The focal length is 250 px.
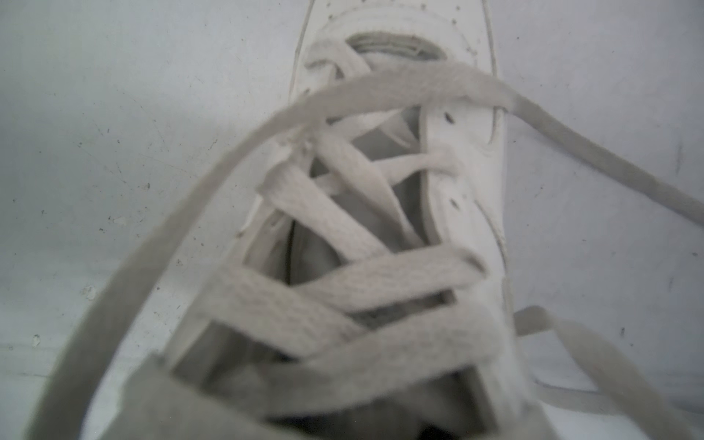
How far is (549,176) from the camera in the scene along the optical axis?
0.128 m

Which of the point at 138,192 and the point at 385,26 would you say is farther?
the point at 138,192

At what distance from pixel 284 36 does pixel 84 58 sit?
13.5cm

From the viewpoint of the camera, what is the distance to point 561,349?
123 millimetres

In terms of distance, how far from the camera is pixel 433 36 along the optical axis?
0.091 meters

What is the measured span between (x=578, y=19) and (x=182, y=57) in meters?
0.225

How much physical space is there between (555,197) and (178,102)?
221 millimetres

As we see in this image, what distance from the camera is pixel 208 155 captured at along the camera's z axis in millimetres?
148

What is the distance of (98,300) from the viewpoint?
12.9cm

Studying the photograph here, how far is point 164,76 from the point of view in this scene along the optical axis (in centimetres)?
15.3

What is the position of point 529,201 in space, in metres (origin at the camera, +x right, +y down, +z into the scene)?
(0.097, -0.009, 0.128)

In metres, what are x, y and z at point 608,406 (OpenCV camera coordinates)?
(0.130, 0.085, 0.120)

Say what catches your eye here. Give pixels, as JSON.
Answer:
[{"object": "loose laces", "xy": [380, 274]}]

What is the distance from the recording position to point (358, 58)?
7.9cm

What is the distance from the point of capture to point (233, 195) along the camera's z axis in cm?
14.5

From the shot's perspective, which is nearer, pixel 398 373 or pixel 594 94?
pixel 398 373

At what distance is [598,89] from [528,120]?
0.125ft

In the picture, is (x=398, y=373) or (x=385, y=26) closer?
(x=398, y=373)
